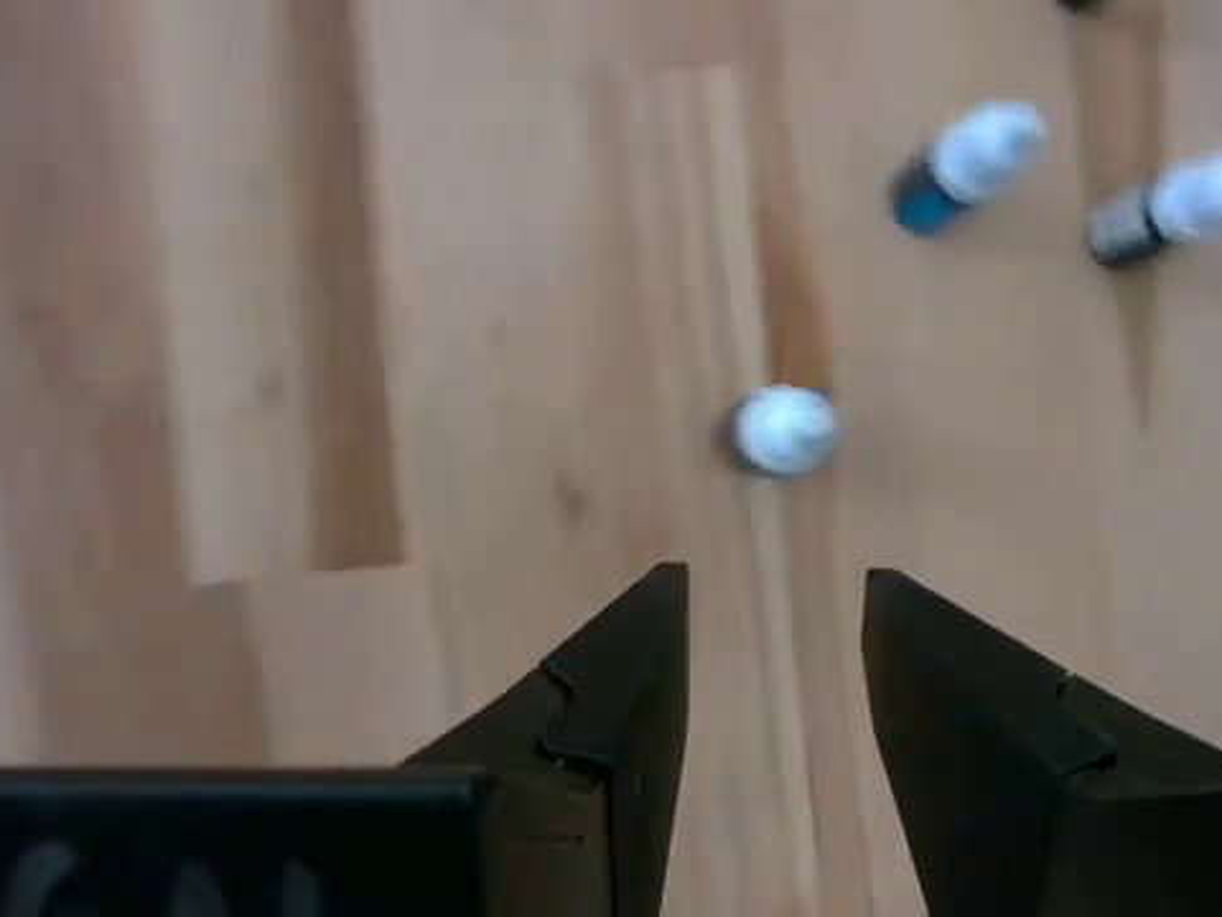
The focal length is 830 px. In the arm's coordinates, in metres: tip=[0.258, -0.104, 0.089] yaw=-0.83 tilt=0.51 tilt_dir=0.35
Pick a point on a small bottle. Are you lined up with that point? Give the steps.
Small bottle: pixel (973, 164)
Spot straight below the gripper: (679, 590)
Error right in the image ≈ 0.057 m
Error up in the image ≈ 0.092 m
Image right, in the arm's axes = (cos(yaw), sin(yaw)) = (cos(-0.83), sin(-0.83)) = (0.675, -0.738)
Image up, in the arm's axes = (-sin(yaw), cos(yaw)) = (0.738, 0.675)
Move = error right × image right + error up × image up = 0.057 × (0.675, -0.738) + 0.092 × (0.738, 0.675) = (0.106, 0.020) m
Goal = tip + move = (0.258, -0.104) + (0.106, 0.020) = (0.364, -0.084) m
Distance to move = √(0.106² + 0.020²) = 0.108 m
Lined up (within 0.02 m)? 0.108 ≥ 0.02, so no
